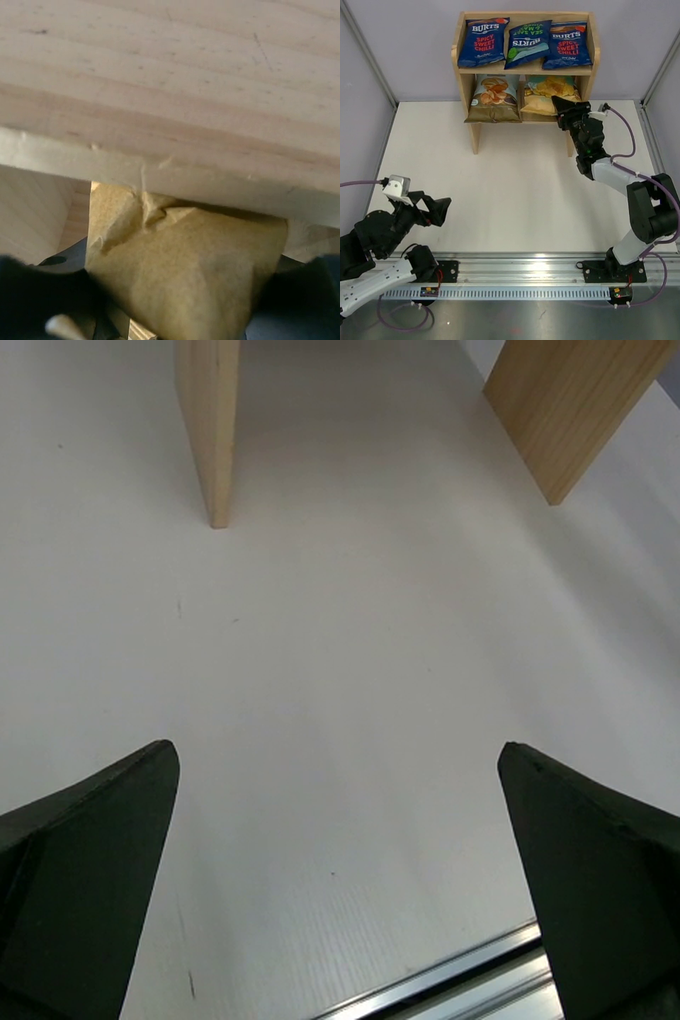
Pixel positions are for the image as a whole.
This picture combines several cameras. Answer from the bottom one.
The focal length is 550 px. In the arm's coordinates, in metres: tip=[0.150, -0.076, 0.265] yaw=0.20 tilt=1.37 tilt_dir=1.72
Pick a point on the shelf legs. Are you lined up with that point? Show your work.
Shelf legs: at (208, 425)
Going straight down, the gripper lands at: (259, 893)
Error right in the picture ≈ -0.077 m
Error up in the picture ≈ 0.333 m
Picture right, in the arm's axes = (cos(yaw), sin(yaw)) = (cos(0.20), sin(0.20)) = (0.980, 0.199)
Picture up, in the arm's axes = (-sin(yaw), cos(yaw)) = (-0.199, 0.980)
Move = error right × picture right + error up × picture up = -0.077 × (0.980, 0.199) + 0.333 × (-0.199, 0.980) = (-0.142, 0.311) m
Target = tip + move = (0.150, -0.076) + (-0.142, 0.311) = (0.008, 0.235) m
Length of the move = √((-0.142)² + 0.311²) = 0.342 m
Lined up (within 0.02 m)? 0.342 ≥ 0.02, so no
